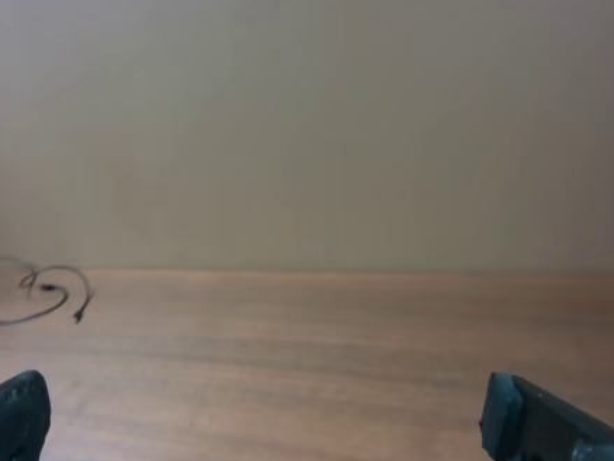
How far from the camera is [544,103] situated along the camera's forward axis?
53.2 centimetres

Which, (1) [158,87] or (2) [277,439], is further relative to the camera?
(1) [158,87]

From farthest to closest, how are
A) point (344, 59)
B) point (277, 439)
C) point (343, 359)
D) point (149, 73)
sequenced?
1. point (149, 73)
2. point (344, 59)
3. point (343, 359)
4. point (277, 439)

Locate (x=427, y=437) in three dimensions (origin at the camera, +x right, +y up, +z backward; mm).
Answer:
(97, -168, -377)

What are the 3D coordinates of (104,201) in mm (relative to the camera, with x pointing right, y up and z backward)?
(-345, 49, -753)

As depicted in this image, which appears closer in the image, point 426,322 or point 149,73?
point 426,322

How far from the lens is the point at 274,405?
43.1cm

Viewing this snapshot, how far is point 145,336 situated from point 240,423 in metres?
0.22

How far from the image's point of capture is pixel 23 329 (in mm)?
626

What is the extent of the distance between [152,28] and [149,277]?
1.253 feet

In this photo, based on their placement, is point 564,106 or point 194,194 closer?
point 564,106

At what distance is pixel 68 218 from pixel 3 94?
23.1cm

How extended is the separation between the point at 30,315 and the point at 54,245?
196 millimetres

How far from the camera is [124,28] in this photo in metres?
0.62

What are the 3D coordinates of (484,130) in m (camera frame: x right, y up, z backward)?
(0.211, 0.120, -0.559)

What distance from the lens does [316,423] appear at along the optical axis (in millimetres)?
403

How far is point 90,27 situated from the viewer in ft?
2.09

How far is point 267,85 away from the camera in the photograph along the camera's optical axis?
605mm

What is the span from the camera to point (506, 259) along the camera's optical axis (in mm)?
613

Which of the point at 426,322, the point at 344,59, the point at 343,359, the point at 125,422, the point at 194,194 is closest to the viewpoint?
the point at 125,422

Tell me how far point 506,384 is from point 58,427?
47.0 centimetres

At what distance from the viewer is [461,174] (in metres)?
0.59

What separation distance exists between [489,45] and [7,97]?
0.73 metres
